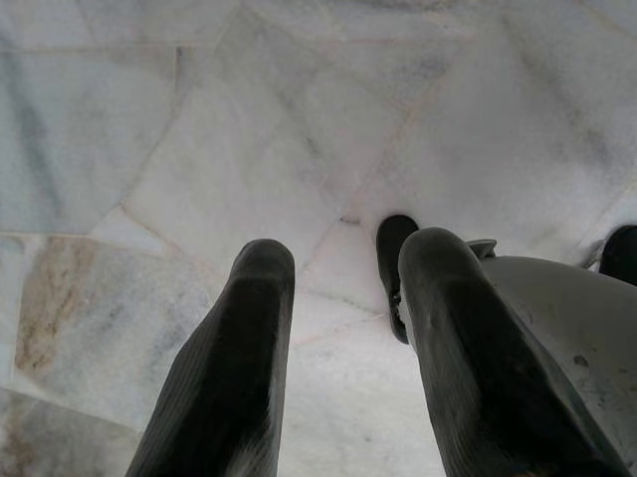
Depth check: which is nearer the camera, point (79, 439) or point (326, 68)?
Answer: point (326, 68)
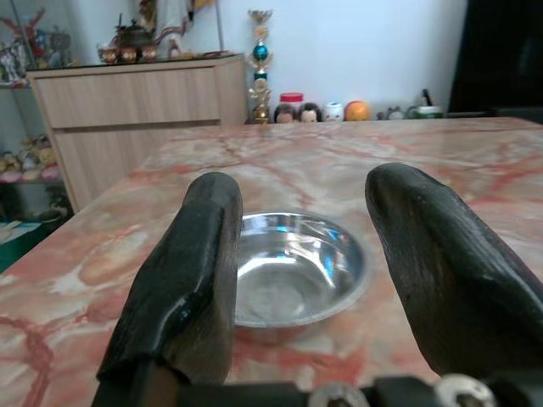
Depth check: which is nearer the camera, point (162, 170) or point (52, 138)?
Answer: point (162, 170)
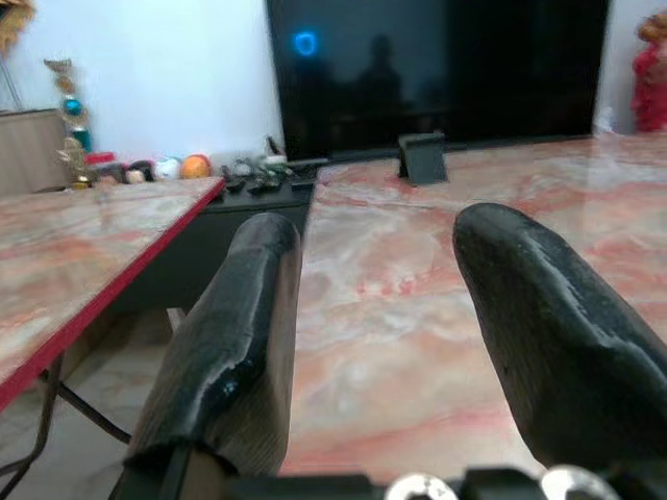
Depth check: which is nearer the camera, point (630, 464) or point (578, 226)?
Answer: point (630, 464)
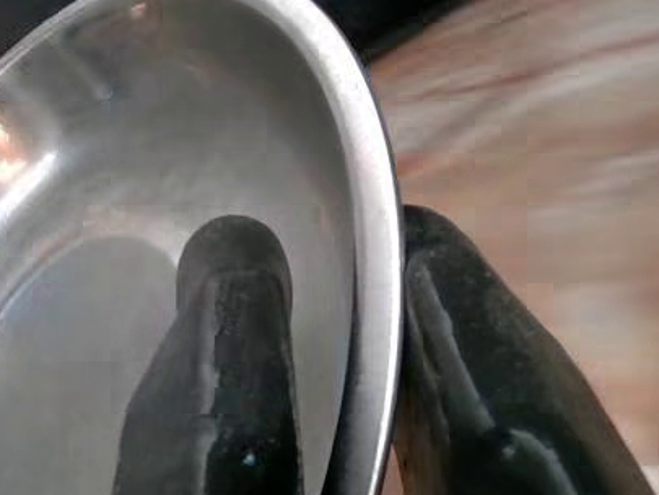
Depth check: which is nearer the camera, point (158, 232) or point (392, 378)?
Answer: point (392, 378)
